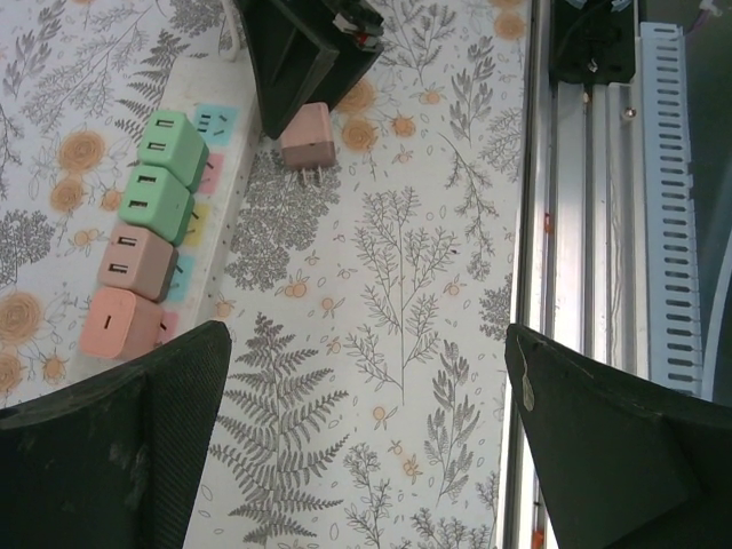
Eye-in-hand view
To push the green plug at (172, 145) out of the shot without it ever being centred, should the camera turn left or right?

Right.

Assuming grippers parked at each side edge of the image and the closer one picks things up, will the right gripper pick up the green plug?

No.

